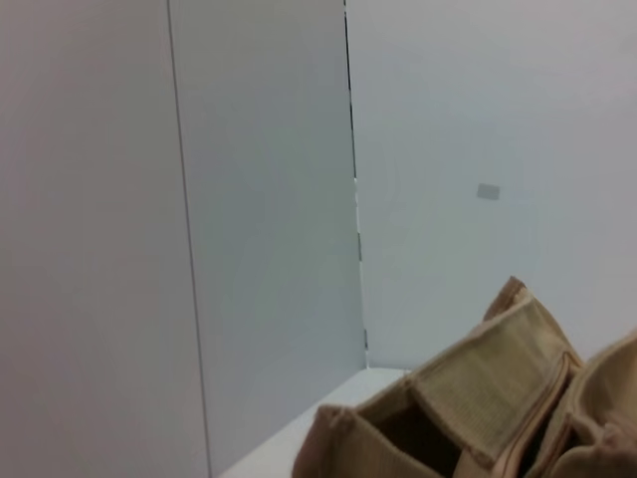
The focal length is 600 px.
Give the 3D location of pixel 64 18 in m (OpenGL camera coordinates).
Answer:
(-0.181, 0.164, -0.449)

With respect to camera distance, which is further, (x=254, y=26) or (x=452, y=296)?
(x=452, y=296)

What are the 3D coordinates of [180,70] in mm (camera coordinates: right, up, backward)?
(-121, 159, -563)

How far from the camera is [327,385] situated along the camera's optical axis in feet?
2.672

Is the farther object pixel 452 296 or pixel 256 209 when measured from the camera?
pixel 452 296

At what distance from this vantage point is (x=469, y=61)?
32.60 inches

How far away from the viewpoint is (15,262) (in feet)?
1.356

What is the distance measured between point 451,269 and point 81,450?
1.842 feet

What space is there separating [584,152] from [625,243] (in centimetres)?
12.6

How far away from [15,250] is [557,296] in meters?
0.662

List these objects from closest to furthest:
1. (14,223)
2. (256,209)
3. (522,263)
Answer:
(14,223) < (256,209) < (522,263)

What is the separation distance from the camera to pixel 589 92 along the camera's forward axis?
0.775 meters

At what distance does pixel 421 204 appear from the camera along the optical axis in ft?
2.862

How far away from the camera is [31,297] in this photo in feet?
1.389

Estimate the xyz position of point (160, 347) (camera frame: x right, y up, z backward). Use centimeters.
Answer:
(-13.2, -9.2, -53.4)

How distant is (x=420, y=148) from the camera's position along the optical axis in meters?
0.865

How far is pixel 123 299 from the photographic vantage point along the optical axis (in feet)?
1.635

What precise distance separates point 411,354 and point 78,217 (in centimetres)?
57.8

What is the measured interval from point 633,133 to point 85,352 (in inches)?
26.74

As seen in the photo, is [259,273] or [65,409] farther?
[259,273]

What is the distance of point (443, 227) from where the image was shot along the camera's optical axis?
2.831ft

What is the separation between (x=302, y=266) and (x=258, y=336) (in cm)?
12.3

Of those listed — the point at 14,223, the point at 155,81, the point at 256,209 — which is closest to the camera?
the point at 14,223
